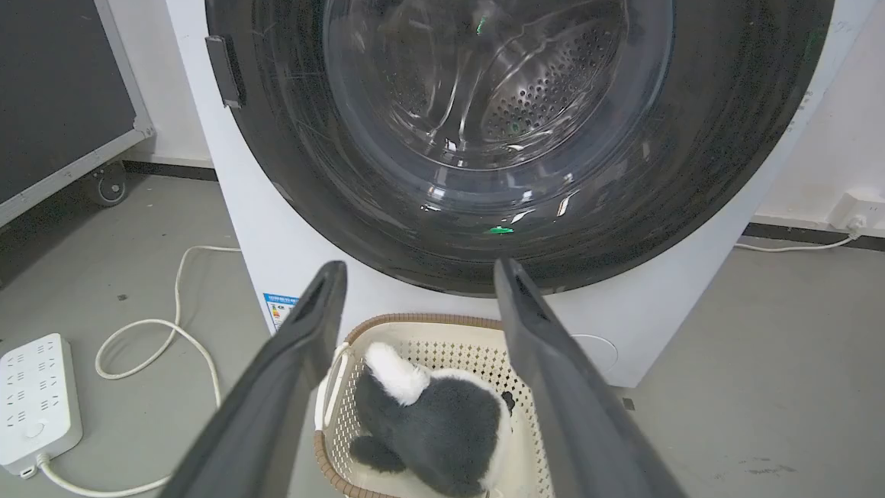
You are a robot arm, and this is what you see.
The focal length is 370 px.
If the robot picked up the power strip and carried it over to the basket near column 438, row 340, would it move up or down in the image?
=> Up
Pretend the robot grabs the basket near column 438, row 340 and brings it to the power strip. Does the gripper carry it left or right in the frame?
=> Left
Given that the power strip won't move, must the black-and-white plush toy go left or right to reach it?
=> Left
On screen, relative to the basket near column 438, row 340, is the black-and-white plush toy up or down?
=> Down
